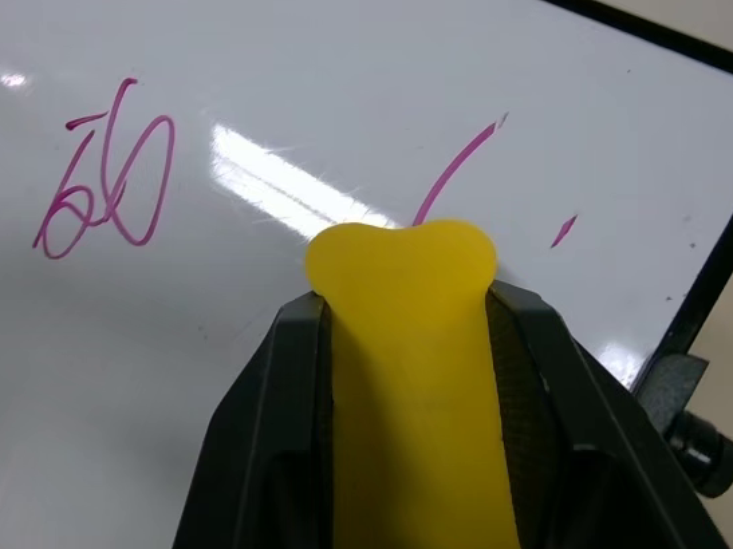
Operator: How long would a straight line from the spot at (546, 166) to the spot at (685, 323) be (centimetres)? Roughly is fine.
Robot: 4 centimetres
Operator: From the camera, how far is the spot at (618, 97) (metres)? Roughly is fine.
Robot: 0.12 metres
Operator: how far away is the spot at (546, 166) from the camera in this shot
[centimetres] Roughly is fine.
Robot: 12 centimetres
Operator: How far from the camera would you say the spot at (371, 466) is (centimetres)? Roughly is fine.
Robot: 9 centimetres
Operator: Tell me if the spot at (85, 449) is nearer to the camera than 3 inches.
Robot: no
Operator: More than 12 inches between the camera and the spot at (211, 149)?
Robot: no
